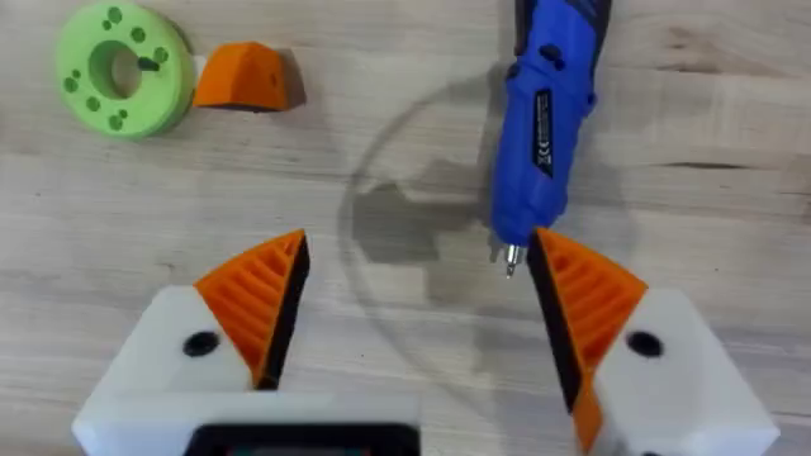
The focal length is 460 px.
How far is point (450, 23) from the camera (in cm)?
30.3
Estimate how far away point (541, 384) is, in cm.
34.5
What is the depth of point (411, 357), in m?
0.350
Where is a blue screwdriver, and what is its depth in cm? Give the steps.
Location: (561, 25)
Edge pixels: (502, 130), (577, 140)
Apparent size = sqrt((577 - 502)**2 + (140 - 130)**2) = 76 px
Physical size ~ 4.5 cm
Distance = focal length * physical size / apparent size = 460 * 4.5 / 76 = 27.2 cm
